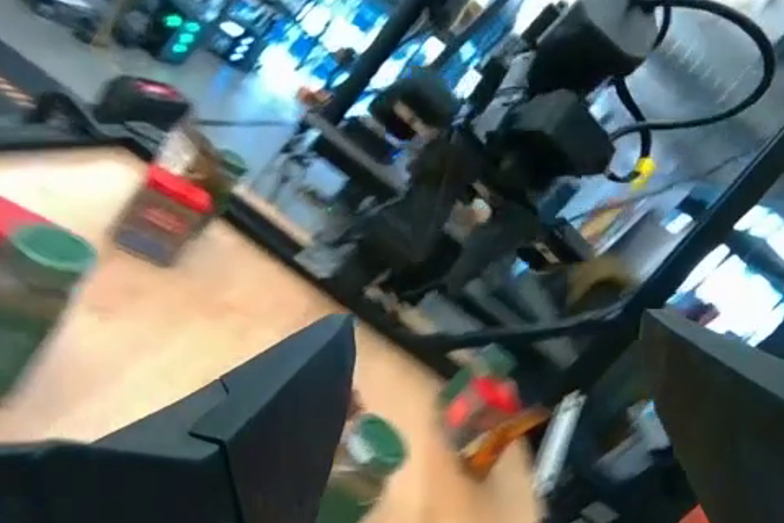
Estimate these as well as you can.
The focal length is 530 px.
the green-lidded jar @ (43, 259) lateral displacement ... left: 8.9 in
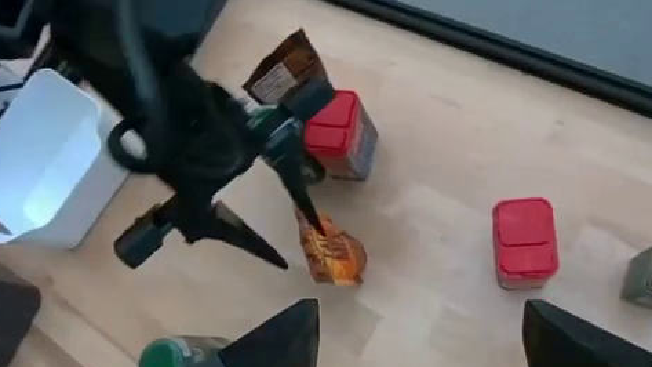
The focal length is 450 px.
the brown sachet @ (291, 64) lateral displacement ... left: 3.7 in
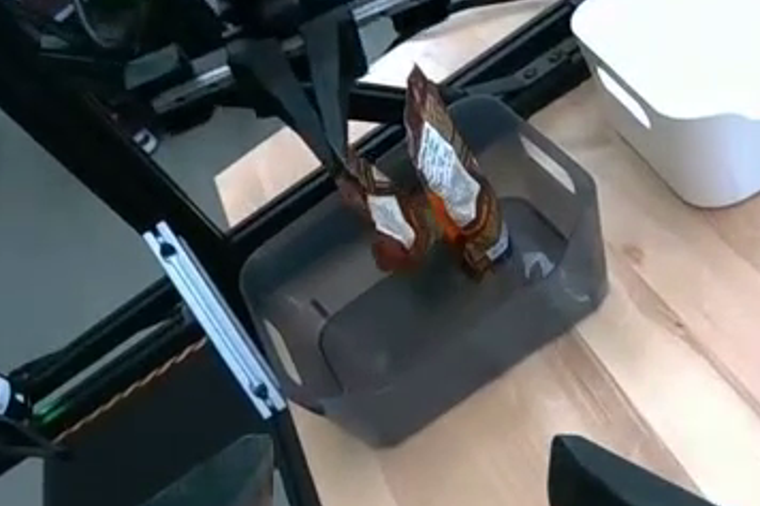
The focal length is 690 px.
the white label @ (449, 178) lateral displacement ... right: 1.9 in
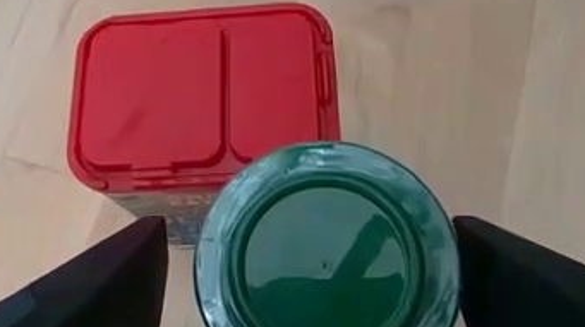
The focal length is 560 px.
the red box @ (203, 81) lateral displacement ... left: 0.9 in
